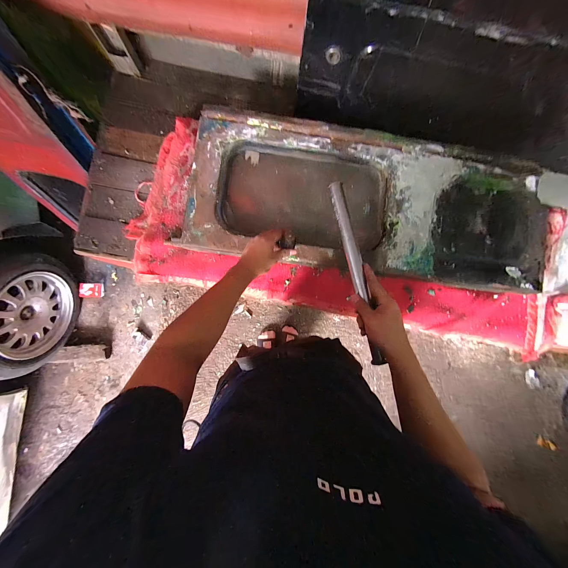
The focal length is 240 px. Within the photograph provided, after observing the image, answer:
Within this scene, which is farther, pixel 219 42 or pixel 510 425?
pixel 510 425

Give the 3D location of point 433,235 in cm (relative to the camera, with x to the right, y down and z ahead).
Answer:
(41.7, -13.4, 67.8)

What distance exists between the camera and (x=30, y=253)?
1.07 m

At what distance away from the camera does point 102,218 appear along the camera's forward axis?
27.44 inches

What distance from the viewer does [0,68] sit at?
52.4 cm

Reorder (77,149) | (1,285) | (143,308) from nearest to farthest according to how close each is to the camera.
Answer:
(77,149)
(1,285)
(143,308)

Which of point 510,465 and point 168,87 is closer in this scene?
point 168,87

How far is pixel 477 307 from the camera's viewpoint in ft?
2.32

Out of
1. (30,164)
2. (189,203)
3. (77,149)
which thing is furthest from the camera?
(30,164)

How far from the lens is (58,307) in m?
1.24

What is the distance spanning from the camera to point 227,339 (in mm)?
1326

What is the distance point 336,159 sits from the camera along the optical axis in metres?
0.68

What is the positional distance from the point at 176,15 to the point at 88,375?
5.320 feet

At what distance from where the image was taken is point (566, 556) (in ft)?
4.34

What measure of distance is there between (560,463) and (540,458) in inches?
3.77

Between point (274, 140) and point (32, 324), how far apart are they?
134.9cm

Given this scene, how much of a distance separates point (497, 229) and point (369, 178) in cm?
38.3

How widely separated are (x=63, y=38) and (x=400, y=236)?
1.18m

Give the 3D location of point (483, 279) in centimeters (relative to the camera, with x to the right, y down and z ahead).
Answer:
(55.5, -1.2, 67.5)

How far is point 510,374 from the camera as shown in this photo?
1.39 meters

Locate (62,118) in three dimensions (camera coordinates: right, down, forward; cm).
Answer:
(-59.0, -44.0, 64.6)

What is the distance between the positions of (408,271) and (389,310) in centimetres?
31.5

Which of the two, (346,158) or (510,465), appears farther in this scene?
(510,465)
